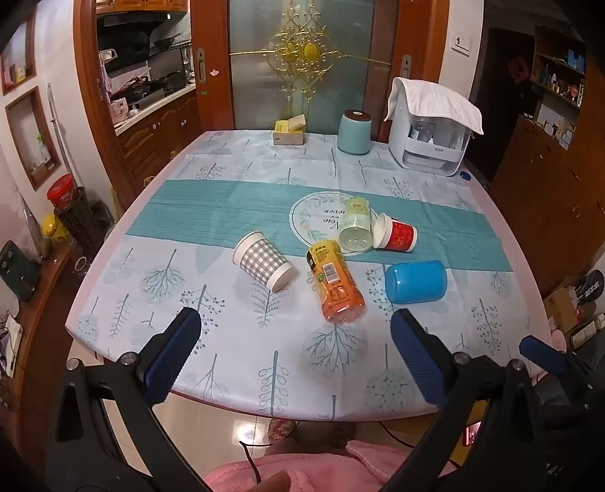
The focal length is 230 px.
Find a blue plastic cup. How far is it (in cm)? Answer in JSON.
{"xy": [416, 282], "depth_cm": 35.6}
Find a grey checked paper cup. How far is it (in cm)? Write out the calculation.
Location: (263, 261)
Opposite edges: (250, 275), (277, 249)
Size in the image = √((277 − 250)² + (275 − 249)²) = 37 px
Physical size ≈ 6.1 cm
Depth = focal length × physical size ÷ size in the image = 230 × 6.1 ÷ 37 = 37.9 cm
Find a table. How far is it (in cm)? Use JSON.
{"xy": [212, 382], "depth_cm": 28.1}
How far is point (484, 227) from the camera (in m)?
0.538
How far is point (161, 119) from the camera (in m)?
1.477
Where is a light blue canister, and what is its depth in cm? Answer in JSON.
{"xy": [354, 133], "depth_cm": 69.7}
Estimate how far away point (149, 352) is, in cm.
7.1
